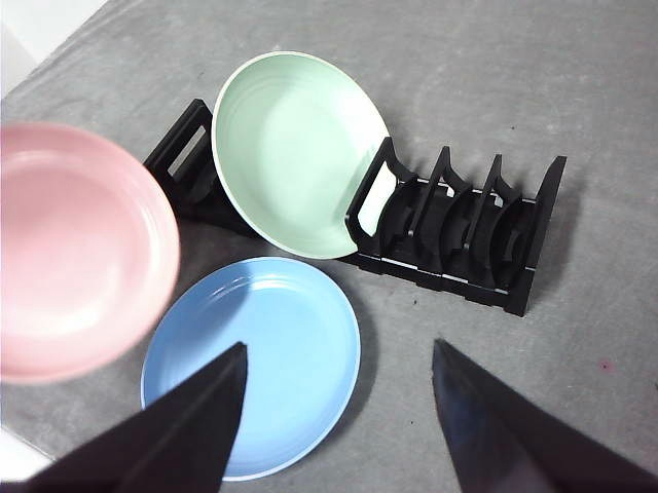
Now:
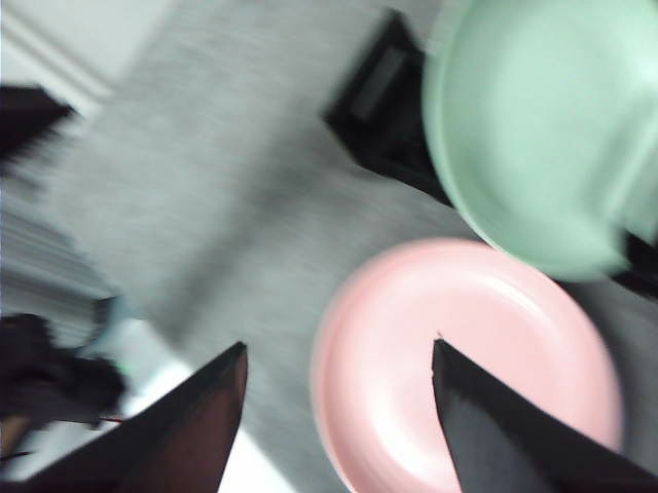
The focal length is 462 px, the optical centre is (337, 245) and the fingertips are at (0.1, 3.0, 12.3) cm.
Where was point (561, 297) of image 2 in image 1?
[325, 280]
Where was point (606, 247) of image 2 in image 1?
[348, 241]
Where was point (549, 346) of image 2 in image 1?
[322, 318]
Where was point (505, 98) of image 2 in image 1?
[271, 146]
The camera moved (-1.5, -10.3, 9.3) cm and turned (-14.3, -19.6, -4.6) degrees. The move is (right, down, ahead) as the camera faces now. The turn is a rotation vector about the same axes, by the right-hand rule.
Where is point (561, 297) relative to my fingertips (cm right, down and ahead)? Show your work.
Match in image 1: (325, 280)
Lens distortion: small
Without the rotation = (325, 280) rotated by (14.3, 19.6, 4.6) degrees = (492, 167)
Parallax in y = 167 - 297 = -130 px
Pixels from centre = 167 - 245 = -78 px
Depth = (focal length * move down - pixels from centre * move ahead) / parallax = (462 * (-10.3) - (-78) * 9.3) / (-130) = (-4758.6 - (-725.4)) / (-130) = -4033.2 / (-130) = 31.0 cm
Right of the camera = (x - centre x) * depth / focal length = (561 - 337) * 31.0 / 462 = 15.0 cm
Down from the camera = (y - centre y) * depth / focal length = (297 - 245) * 31.0 / 462 = 3.5 cm
Offset = (right, down, depth) - fingertips = (15.0, 3.5, 31.0) - (0.1, 3.0, 12.3) = (14.9, 0.5, 18.7) cm
If I closed now, would that point be between the fingertips? no
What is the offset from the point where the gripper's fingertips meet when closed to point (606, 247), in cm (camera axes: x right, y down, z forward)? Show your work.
Match in image 1: (348, 241)
Lens distortion: small
Without the rotation = (348, 241) rotated by (14.3, 19.6, 4.6) degrees = (524, 125)
Parallax in y = 125 - 247 = -122 px
Pixels from centre = 125 - 245 = -120 px
Depth = (focal length * move down - pixels from centre * move ahead) / parallax = (462 * (-10.3) - (-120) * 9.3) / (-122) = (-4758.6 - (-1116)) / (-122) = -3642.6 / (-122) = 29.9 cm
Right of the camera ~ 17.3 cm
Down from the camera ~ 0.1 cm
Offset = (right, down, depth) - fingertips = (17.3, 0.1, 29.9) - (0.1, 3.0, 12.3) = (17.2, -2.9, 17.6) cm
If I closed now, would that point be between the fingertips? no
